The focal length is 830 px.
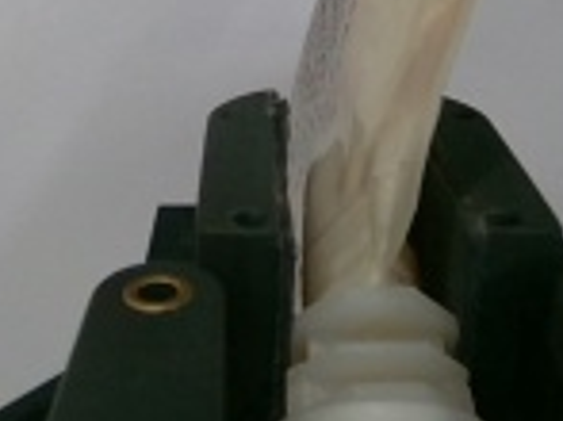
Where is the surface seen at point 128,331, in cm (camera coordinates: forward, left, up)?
(7.0, 1.3, -1.0)

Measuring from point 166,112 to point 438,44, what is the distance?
0.500 ft

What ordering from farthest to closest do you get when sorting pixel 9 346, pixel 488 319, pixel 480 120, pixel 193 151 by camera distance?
pixel 193 151 > pixel 9 346 > pixel 480 120 > pixel 488 319

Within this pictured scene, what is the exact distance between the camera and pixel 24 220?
22.6 cm

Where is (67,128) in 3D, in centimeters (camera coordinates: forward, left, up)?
(23.7, 6.2, 2.4)

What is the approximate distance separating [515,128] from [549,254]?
6.15 inches

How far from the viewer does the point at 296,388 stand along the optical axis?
0.258 feet

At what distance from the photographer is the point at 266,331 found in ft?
0.27

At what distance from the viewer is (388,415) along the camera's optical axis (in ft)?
0.24

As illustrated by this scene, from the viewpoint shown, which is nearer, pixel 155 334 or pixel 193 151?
pixel 155 334

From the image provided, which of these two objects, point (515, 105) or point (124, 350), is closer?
point (124, 350)

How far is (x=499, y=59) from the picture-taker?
24.0 centimetres

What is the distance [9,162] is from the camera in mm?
234

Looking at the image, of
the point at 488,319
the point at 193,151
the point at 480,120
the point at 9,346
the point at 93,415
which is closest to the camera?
the point at 93,415

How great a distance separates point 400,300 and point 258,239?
16 mm

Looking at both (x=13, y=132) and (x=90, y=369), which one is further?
(x=13, y=132)

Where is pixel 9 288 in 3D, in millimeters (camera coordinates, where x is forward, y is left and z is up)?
(218, 71, -20)

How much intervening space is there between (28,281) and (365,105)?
14.5 cm

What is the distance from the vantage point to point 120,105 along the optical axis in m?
0.24

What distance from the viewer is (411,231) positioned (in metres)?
0.10

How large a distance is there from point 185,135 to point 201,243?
6.15 inches

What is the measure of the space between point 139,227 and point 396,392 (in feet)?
0.51

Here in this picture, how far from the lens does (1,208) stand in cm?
22.8
